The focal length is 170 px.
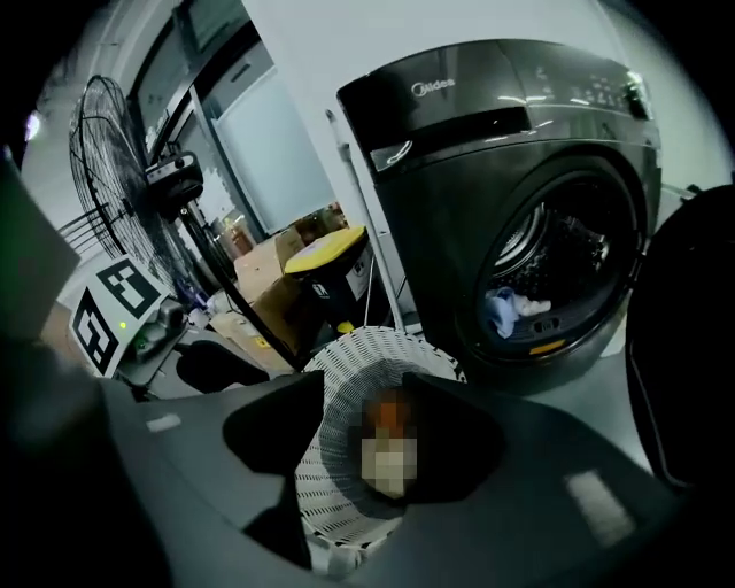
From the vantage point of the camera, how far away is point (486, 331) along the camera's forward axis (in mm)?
308

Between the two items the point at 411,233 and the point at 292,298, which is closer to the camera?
the point at 411,233

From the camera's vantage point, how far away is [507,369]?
0.339 m

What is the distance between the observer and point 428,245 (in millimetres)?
228

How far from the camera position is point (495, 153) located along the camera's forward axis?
0.135 metres

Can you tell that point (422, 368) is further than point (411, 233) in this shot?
Yes

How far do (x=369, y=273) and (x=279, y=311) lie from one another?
1.792 feet

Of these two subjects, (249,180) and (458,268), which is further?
(249,180)

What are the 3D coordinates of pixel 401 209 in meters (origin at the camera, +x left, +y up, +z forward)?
(-0.046, 0.103, 0.208)

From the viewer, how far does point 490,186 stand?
160 millimetres

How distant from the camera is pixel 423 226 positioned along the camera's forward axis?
21.5 cm

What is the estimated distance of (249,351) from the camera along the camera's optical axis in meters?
0.946

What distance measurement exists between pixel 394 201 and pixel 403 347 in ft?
1.140

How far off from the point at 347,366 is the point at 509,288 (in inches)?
19.74

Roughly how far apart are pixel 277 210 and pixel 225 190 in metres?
0.619

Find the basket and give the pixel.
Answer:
(334, 472)

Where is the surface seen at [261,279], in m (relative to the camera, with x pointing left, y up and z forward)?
(0.686, 0.068, 1.044)

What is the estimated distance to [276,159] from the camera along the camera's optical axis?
41.85 inches
